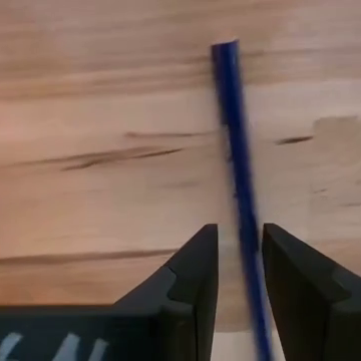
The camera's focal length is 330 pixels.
**Quick sanity check: the dark blue pen at column 232, row 141 more than 7 centimetres out from the camera?
(A) No
(B) Yes**
(B)

**Estimate the true distance between the spot at column 334, row 49 and the dark blue pen at column 232, row 141.
(A) 3.8 centimetres
(B) 2.1 centimetres
(C) 6.8 centimetres
(D) 1.2 centimetres**
(A)

**How do the spot at column 234, row 87 and the spot at column 76, row 340 compare, which is closer to the camera?
(A) the spot at column 76, row 340
(B) the spot at column 234, row 87**
(A)

**Any idea how far the spot at column 234, row 87 is from the spot at column 76, row 340?
(A) 4.8 centimetres
(B) 7.6 centimetres**
(B)

**What's the distance from my viewpoint to the spot at column 326, row 206?
(A) 10.5 centimetres
(B) 15.2 centimetres**
(A)

**Need to know the nearer one: the spot at column 184, row 291 or the spot at column 156, row 150.
(A) the spot at column 156, row 150
(B) the spot at column 184, row 291**
(B)

**Estimate how far from the lens the spot at column 244, row 143 is.
(A) 9.9 centimetres
(B) 45.9 centimetres
(C) 21.3 centimetres**
(A)

**How much distance lies between the spot at column 184, row 291 and the spot at column 326, row 206, point to point?
(A) 6.6 centimetres
(B) 3.4 centimetres
(C) 4.7 centimetres
(D) 9.3 centimetres**
(A)

